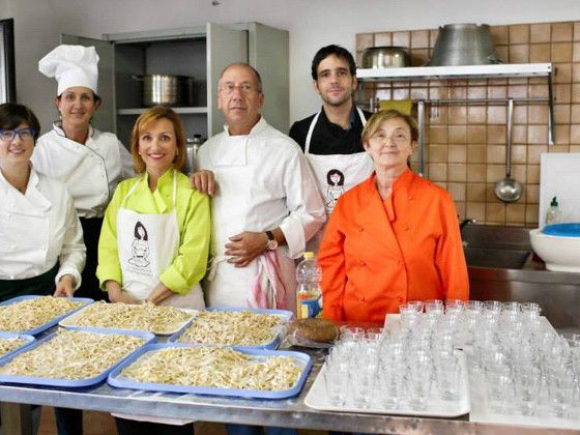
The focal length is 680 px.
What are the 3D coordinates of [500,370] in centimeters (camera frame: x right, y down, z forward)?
(43, 31, 140)

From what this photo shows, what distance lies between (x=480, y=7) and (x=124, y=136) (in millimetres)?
2105

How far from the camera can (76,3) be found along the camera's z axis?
4159 mm

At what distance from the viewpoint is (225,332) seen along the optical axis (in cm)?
178

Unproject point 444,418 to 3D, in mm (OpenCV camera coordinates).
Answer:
(293, 381, 1292)

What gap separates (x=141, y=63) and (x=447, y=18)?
1.84 metres

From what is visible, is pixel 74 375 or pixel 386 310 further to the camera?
pixel 386 310

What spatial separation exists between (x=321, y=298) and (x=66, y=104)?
1.35 m

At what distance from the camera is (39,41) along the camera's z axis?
4133 millimetres

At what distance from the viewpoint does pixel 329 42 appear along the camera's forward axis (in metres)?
3.73

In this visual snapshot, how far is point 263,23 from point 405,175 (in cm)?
200

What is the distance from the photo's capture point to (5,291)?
7.76 ft

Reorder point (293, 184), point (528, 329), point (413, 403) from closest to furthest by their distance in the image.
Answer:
point (413, 403)
point (528, 329)
point (293, 184)

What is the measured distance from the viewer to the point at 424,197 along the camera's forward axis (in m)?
2.12

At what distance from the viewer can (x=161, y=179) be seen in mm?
2359

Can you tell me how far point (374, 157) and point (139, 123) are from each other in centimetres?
83

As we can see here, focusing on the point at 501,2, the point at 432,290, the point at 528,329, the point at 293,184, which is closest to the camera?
the point at 528,329

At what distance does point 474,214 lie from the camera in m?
3.59

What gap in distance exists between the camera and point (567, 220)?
3464 mm

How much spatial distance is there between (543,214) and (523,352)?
2180 mm

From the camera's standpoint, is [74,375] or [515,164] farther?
[515,164]

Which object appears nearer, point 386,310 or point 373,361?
point 373,361

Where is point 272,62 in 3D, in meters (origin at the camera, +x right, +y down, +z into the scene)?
(-0.09, -0.83, 3.64)
